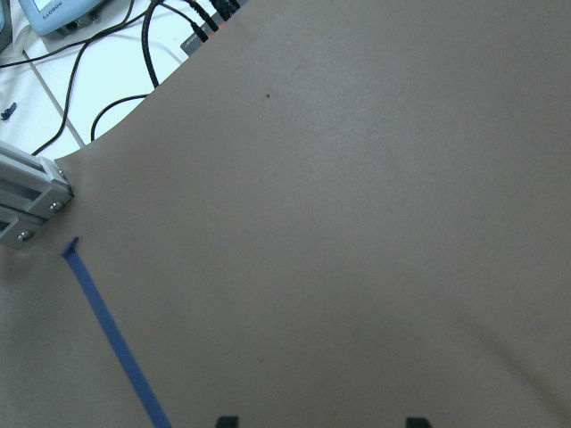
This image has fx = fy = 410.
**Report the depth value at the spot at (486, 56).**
26.0 centimetres

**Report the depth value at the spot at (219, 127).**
30.3 centimetres

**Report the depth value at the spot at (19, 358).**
29.7 centimetres

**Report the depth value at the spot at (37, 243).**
32.1 centimetres

